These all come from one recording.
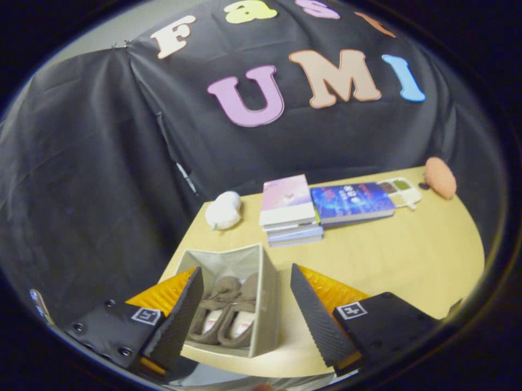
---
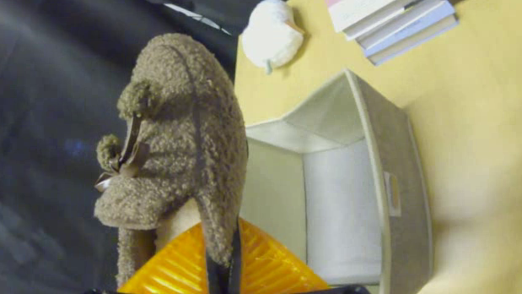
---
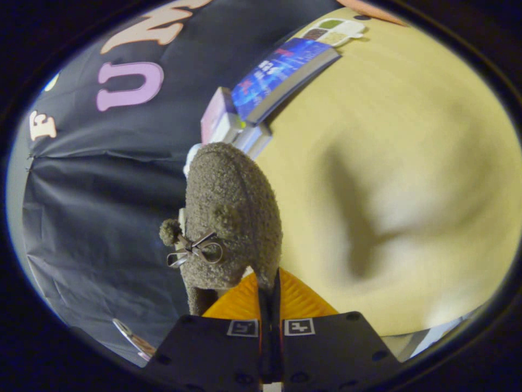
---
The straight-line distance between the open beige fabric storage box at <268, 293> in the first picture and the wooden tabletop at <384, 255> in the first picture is 329 mm.
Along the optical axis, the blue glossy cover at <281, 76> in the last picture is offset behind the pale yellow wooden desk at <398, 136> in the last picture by 96 mm.
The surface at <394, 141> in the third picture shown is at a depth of 174 mm.
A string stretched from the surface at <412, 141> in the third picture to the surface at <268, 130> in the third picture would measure 290 mm.
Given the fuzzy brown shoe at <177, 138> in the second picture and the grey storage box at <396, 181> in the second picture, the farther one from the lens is the grey storage box.
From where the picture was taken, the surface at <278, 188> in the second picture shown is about 388 mm away.
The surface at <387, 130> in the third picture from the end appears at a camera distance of 619 mm.
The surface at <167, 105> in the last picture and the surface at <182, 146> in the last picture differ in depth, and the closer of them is the surface at <167, 105> in the last picture.
